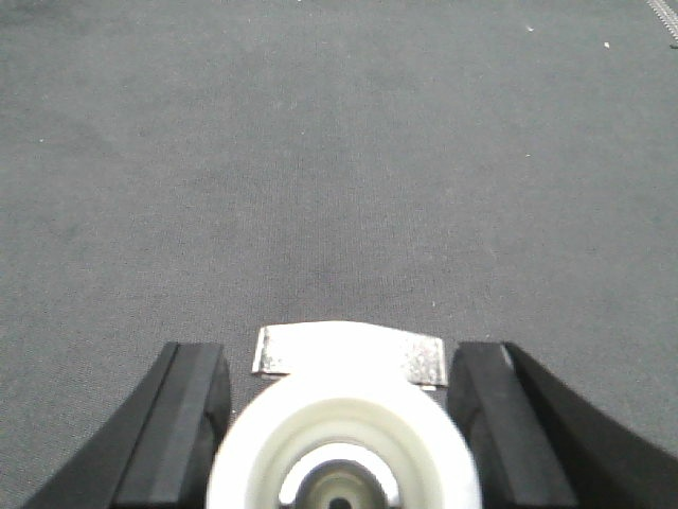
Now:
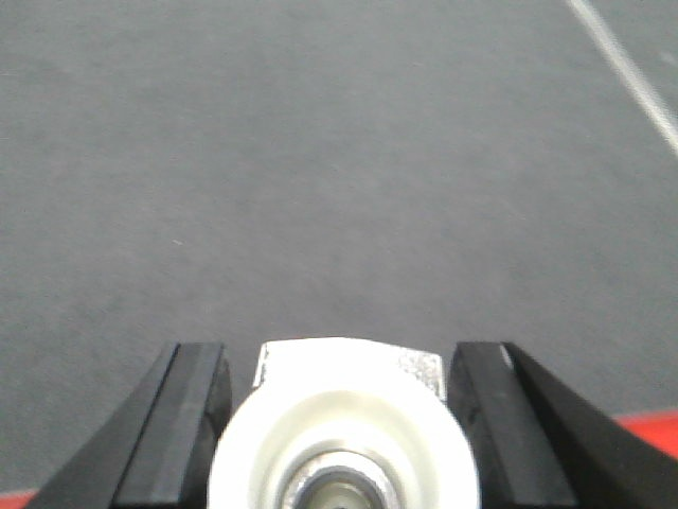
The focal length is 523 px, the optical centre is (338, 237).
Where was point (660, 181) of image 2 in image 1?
out of view
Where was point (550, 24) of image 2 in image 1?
[645, 86]
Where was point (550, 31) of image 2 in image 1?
[645, 94]
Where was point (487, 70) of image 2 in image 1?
[569, 143]
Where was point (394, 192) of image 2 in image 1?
[452, 311]
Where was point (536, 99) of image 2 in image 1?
[630, 184]
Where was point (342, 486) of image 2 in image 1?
moved
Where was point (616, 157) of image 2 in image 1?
out of view
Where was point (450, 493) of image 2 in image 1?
on the gripper
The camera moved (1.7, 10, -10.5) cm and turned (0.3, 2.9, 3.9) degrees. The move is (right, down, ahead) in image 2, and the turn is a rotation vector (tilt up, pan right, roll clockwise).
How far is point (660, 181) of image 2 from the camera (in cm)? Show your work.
In image 1: out of view, so can't triangulate
Estimated depth ≈ 53.7 cm
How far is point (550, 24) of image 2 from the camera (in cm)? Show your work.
In image 1: (645, 86)
Lens distortion: small
With the camera's turn undone = (645, 86) rotated by (-0.3, -2.9, -3.9) degrees = (600, 74)
Disparity in x = 600 - 550 = 50 px
Pixels from centre = 600 - 338 = 262 px
Depth = (focal length * move right - pixels from centre * move ahead) / disparity = (523 * 1.7 - 262 * (-10.5)) / 50 = (889.1 - (-2751)) / 50 = 3640.1 / 50 = 72.8 cm
